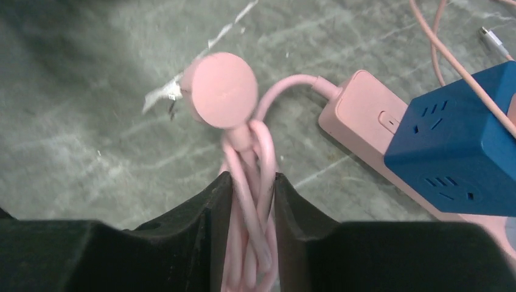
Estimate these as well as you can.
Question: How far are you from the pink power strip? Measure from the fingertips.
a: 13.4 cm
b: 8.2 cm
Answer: b

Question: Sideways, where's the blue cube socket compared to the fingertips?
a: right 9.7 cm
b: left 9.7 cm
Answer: a

